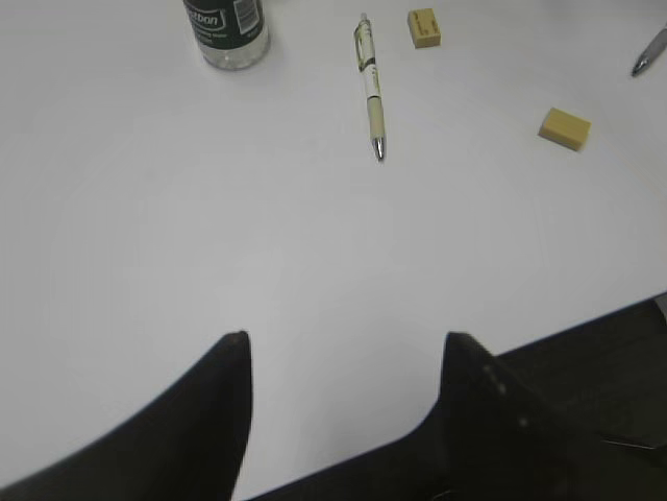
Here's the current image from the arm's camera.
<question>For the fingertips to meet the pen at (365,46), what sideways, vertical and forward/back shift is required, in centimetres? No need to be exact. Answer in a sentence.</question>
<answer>The pen at (365,46) is 2 centimeters to the right, 6 centimeters up and 35 centimeters forward.</answer>
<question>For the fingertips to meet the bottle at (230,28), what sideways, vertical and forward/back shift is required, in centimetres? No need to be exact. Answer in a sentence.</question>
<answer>The bottle at (230,28) is 8 centimeters to the left, 8 centimeters up and 32 centimeters forward.</answer>
